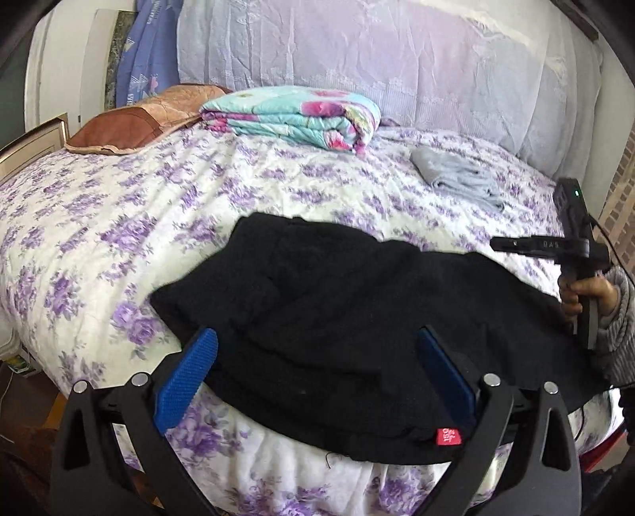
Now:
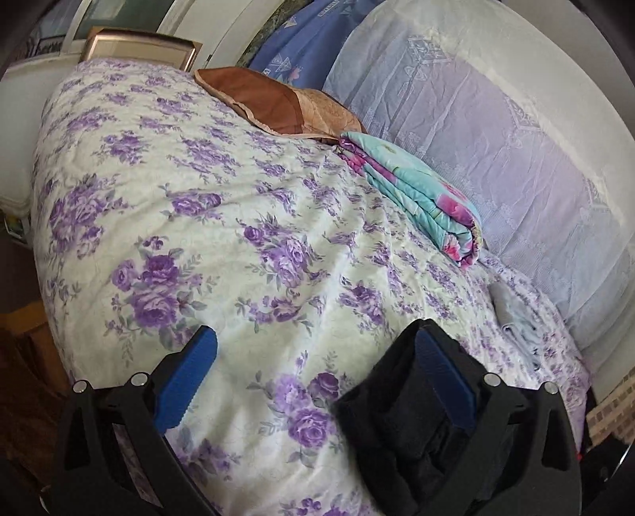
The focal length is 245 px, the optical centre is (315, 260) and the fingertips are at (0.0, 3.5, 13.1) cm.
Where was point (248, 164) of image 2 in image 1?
[113, 190]
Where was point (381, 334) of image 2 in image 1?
[208, 246]
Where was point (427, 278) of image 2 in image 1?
[298, 180]
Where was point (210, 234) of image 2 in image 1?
[79, 252]
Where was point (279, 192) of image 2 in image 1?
[131, 195]
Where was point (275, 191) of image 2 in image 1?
[128, 197]
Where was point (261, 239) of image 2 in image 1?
[112, 234]
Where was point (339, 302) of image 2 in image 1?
[172, 243]
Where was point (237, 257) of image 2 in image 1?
[93, 255]
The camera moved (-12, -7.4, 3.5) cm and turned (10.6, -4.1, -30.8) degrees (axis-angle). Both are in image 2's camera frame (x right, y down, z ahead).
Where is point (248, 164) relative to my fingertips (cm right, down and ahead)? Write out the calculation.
Same point in image 1: (113, 190)
Lens distortion: too large to triangulate
Depth ≈ 27.6 cm
Right of the camera ≈ -8.3 cm
Down from the camera ≈ -11.8 cm
Offset = (right, down, depth) - fingertips = (-8.3, -11.8, 27.6) - (0.0, 3.5, 13.1) = (-8.3, -15.3, 14.5) cm
Between the fingers? no
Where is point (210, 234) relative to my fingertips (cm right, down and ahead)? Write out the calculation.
Same point in image 1: (79, 252)
Lens distortion: too large to triangulate
Depth ≈ 14.1 cm
Right of the camera ≈ -6.5 cm
Down from the camera ≈ -1.6 cm
Offset = (right, down, depth) - fingertips = (-6.5, -1.6, 14.1) - (0.0, 3.5, 13.1) = (-6.5, -5.1, 1.0) cm
Between the fingers? no
